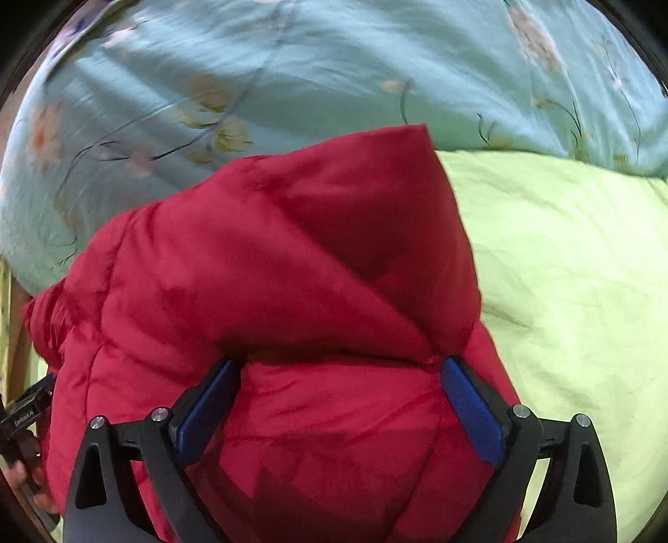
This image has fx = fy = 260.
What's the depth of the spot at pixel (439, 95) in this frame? I'd say 15.1 cm.
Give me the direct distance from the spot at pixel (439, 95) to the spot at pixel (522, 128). Close to 9.4 cm.
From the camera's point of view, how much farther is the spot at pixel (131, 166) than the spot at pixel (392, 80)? Something like 2.8 cm.
